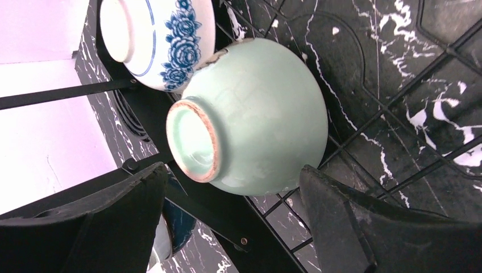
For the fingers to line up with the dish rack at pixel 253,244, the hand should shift 1.7 centimeters right.
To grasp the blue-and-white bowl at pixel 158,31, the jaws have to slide left.
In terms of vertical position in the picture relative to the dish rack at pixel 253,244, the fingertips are further up.
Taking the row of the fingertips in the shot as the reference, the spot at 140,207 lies below it.
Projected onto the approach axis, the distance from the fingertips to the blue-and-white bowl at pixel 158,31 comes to 9.5 centimeters.
